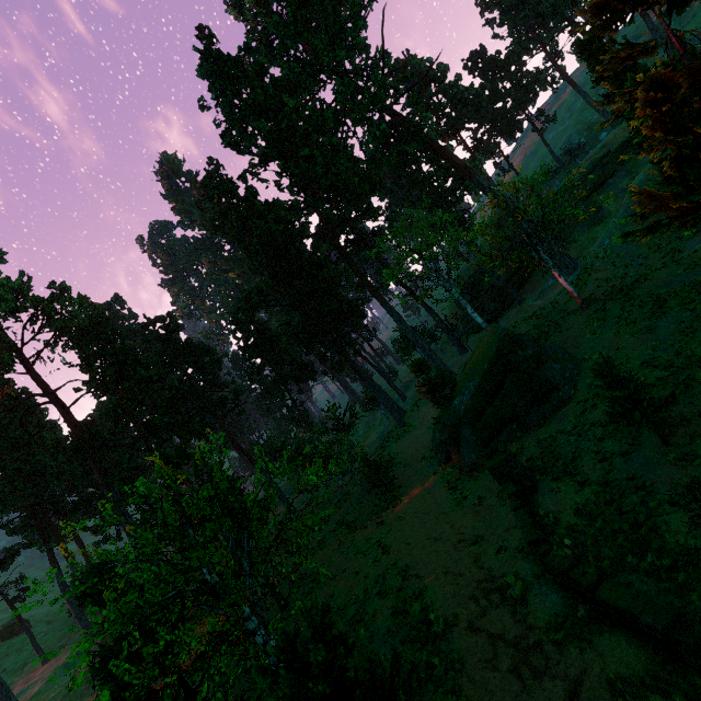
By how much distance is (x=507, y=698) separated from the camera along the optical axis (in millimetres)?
8859

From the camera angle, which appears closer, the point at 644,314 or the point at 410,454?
the point at 644,314

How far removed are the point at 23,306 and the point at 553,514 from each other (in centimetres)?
4454

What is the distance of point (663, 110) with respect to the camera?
415 inches

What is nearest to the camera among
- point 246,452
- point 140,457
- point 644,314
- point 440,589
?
point 440,589

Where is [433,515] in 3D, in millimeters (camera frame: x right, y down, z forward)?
(4468, 8907, 18938)

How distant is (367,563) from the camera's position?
18953 mm

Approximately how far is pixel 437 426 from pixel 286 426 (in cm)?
4413

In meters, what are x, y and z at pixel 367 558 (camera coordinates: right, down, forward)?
(0.94, 11.49, 19.41)

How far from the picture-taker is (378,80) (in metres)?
33.2

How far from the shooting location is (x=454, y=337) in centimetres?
4369

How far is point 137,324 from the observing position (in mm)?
60781

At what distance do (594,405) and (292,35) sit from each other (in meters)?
38.6

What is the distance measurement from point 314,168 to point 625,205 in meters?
29.6

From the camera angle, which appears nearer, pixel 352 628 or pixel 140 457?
pixel 352 628

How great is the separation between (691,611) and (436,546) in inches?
392

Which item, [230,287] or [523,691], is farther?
[230,287]

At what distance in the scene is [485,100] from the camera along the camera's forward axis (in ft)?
157

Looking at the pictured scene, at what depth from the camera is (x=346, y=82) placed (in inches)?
1238

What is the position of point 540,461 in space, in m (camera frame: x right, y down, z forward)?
(8.70, 5.09, 16.05)

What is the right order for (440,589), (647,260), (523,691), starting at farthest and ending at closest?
(647,260), (440,589), (523,691)

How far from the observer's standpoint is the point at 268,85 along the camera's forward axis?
37.3 m

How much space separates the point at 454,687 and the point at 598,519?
21.7 feet
